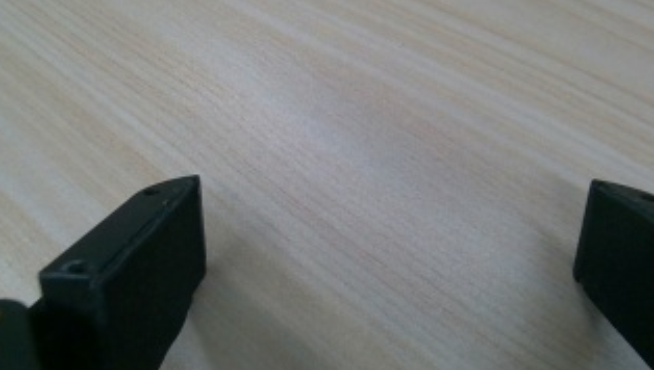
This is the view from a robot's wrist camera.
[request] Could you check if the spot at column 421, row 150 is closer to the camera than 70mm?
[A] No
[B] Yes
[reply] [A]
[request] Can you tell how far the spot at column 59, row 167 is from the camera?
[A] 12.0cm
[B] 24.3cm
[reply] [A]
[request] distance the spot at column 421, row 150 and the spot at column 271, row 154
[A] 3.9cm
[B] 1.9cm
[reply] [A]
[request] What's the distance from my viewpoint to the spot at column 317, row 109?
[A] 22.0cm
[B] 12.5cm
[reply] [B]
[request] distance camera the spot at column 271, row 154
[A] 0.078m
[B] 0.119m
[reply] [B]
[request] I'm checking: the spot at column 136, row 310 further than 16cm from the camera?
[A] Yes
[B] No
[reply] [B]
